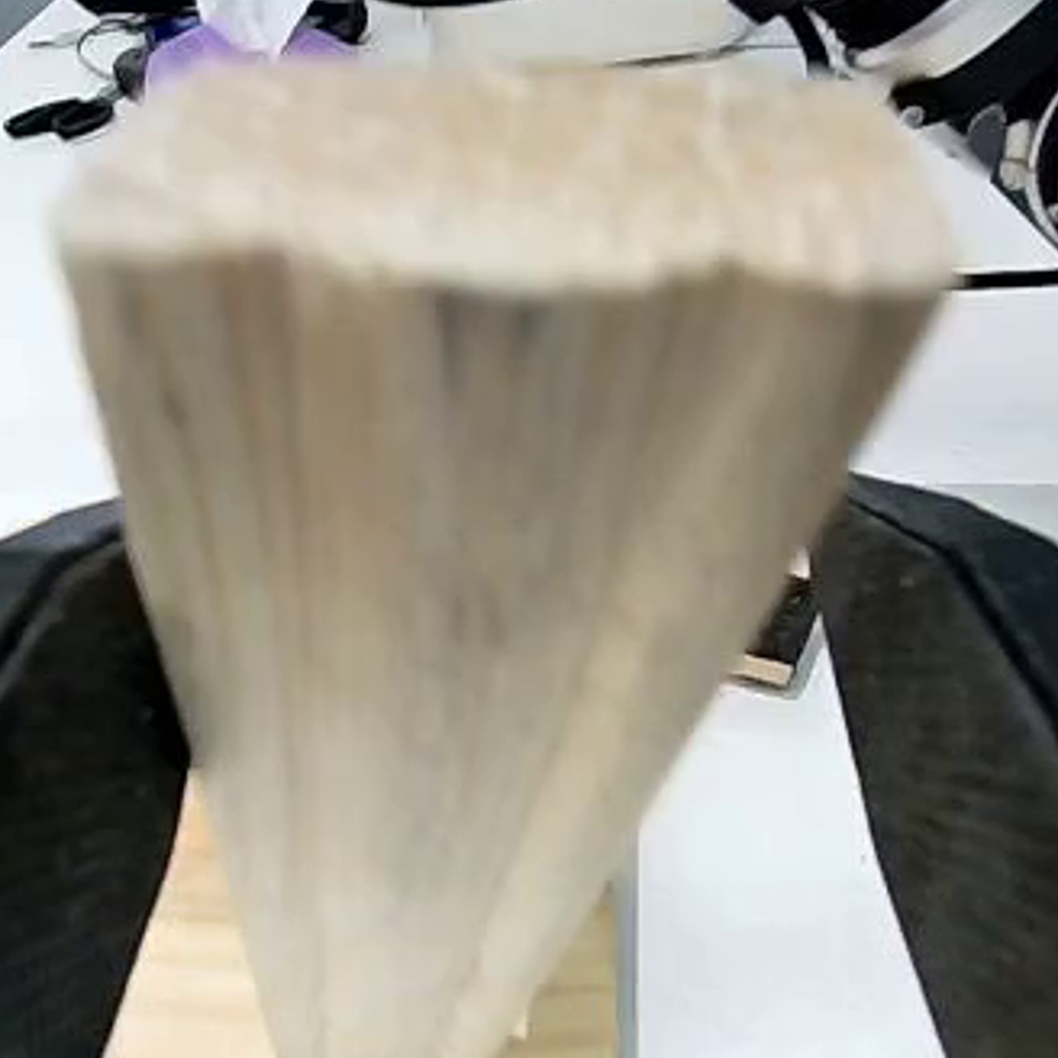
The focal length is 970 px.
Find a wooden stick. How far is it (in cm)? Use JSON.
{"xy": [566, 466], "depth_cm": 5.9}
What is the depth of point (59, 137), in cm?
73.1
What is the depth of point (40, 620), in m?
0.063
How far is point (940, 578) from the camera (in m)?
0.069
